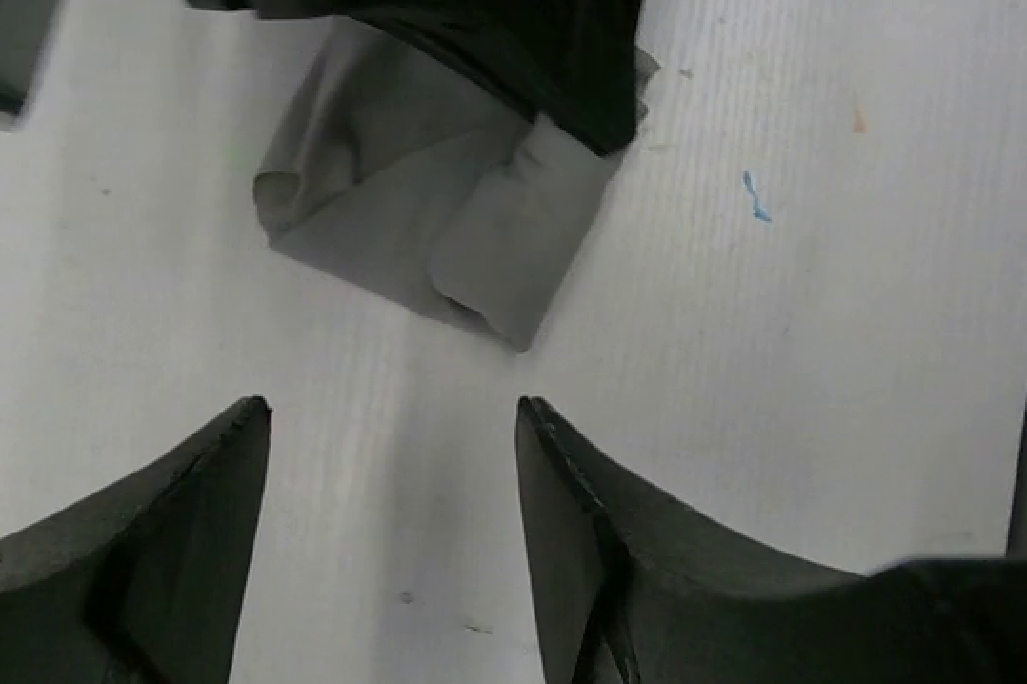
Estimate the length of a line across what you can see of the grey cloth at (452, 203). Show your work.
True size ≈ 10.2 cm
Opposite edges: (283, 118), (569, 263)
Size in the image = √((569 - 283)² + (263 - 118)²) = 321 px
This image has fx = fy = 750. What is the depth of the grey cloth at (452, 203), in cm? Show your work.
Depth = focal length · true size / size in the image = 750 · 10.2 / 321 = 23.8 cm
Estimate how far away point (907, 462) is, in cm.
21.5
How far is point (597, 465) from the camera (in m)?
0.106
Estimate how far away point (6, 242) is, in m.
0.252
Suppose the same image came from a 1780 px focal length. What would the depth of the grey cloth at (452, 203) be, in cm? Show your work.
Depth = focal length · true size / size in the image = 1780 · 10.2 / 321 = 56.6 cm
